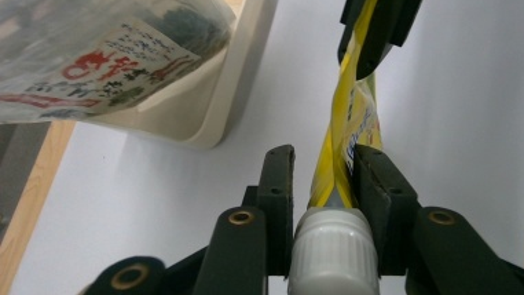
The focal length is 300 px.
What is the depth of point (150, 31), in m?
0.19
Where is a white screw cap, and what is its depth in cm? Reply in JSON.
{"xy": [333, 287], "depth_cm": 6.7}
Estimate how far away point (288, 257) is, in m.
0.08
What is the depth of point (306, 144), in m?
0.30
